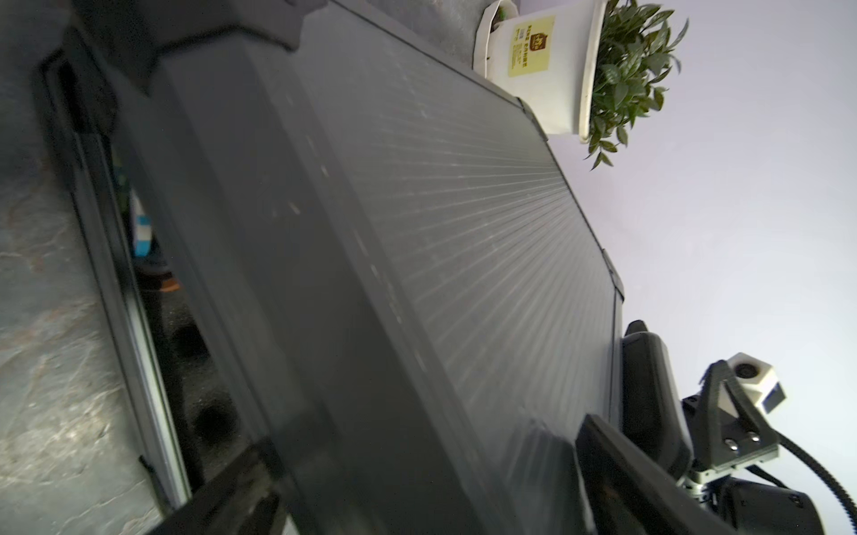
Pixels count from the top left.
<question>Quick sanity check: is the smooth white pot at x=551, y=82 closer than 30 cm to the end effector tips?
[A] No
[B] Yes</question>
<answer>[A] No</answer>
